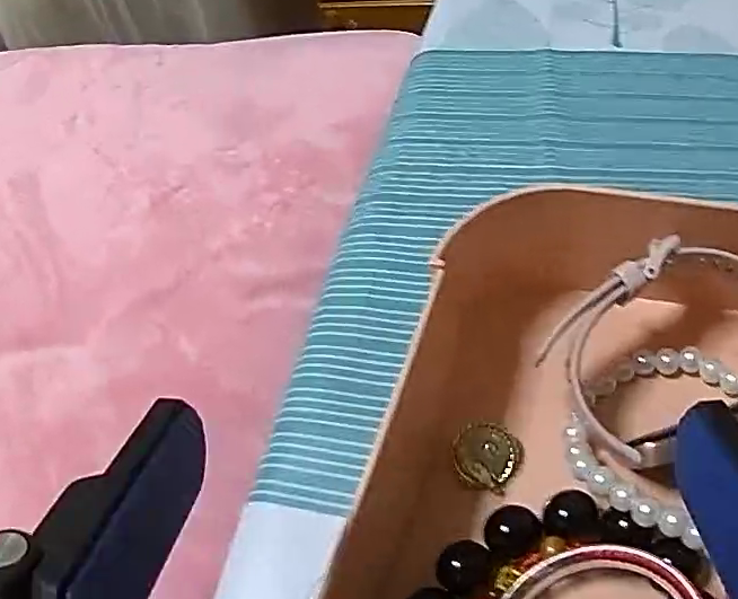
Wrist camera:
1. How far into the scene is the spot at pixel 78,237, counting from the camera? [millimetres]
497 millimetres
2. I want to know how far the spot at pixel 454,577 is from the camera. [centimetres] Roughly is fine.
16 centimetres
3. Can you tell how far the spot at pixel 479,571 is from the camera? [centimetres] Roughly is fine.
16 centimetres
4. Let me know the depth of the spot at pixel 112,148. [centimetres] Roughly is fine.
56 centimetres
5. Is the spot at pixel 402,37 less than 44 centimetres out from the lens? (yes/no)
no
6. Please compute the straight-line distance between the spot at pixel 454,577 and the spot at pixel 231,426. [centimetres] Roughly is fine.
23 centimetres
